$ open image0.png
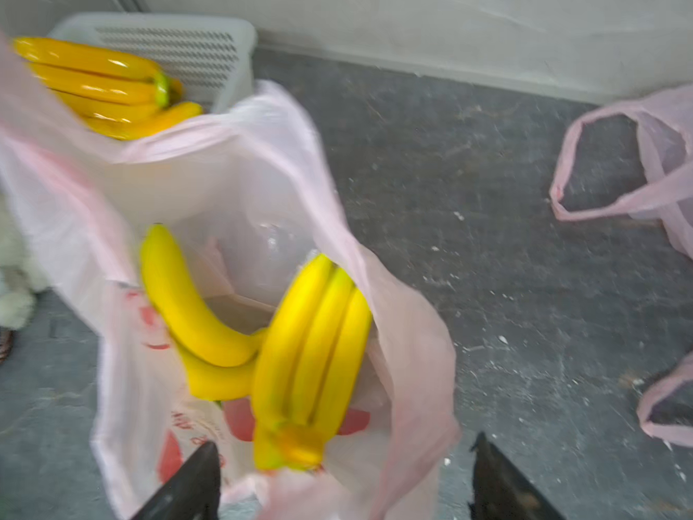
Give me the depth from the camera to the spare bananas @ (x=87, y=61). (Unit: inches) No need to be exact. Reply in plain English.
The estimated depth of the spare bananas @ (x=87, y=61) from the camera is 20 in.

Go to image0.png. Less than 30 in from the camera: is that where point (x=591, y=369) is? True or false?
True.

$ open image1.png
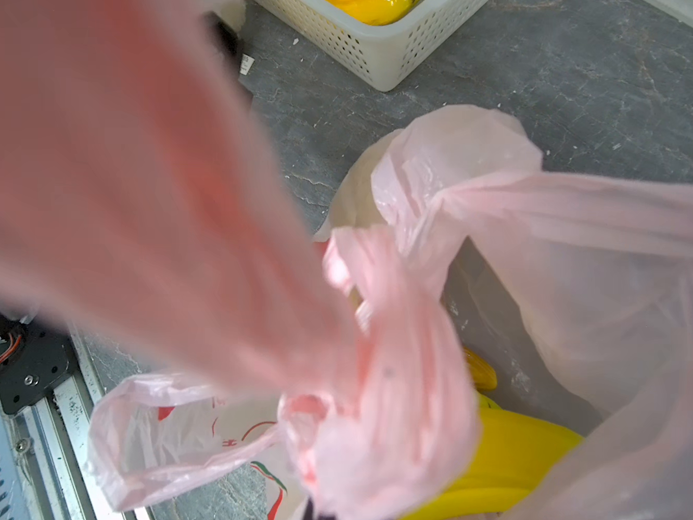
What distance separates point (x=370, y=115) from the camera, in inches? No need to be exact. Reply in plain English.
The distance between the camera and point (x=370, y=115) comes out to 16 in.

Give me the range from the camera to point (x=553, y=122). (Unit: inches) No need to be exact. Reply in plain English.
The distance between the lens and point (x=553, y=122) is 14 in.

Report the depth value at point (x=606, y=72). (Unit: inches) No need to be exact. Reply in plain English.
The distance between the lens and point (x=606, y=72) is 14 in.

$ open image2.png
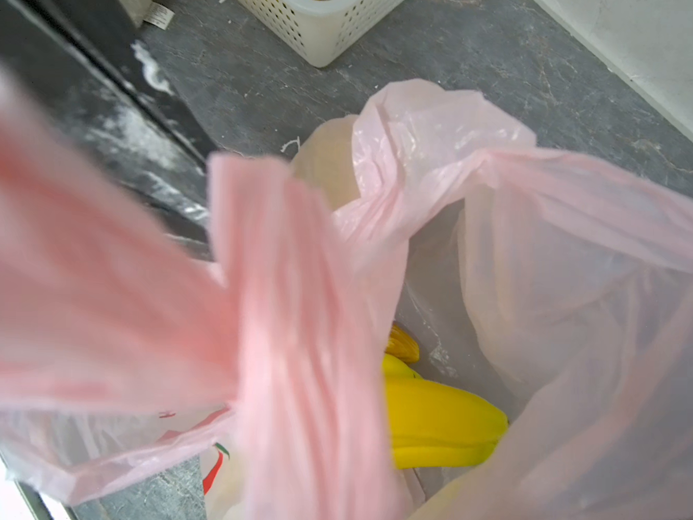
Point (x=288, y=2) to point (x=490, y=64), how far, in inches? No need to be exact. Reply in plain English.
Measured in 3D, the distance from point (x=288, y=2) to point (x=490, y=64) is 10 in.

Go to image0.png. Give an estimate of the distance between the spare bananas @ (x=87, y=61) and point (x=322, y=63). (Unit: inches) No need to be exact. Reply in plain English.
The estimated distance from point (x=322, y=63) to the spare bananas @ (x=87, y=61) is 13 in.

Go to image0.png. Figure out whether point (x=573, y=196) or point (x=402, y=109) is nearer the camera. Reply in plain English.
Comparing point (x=402, y=109) with point (x=573, y=196), the nearer to the camera is point (x=573, y=196).

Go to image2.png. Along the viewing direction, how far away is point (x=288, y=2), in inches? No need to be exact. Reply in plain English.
Point (x=288, y=2) appears at a camera distance of 12 in.

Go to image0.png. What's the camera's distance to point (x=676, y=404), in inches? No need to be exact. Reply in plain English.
The camera sees point (x=676, y=404) at a depth of 13 in.

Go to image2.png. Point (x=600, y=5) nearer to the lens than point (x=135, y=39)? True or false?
False.

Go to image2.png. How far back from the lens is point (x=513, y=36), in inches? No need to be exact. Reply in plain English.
Point (x=513, y=36) lies at roughly 17 in from the camera.

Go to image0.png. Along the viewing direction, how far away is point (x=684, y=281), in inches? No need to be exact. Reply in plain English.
The camera sees point (x=684, y=281) at a depth of 14 in.

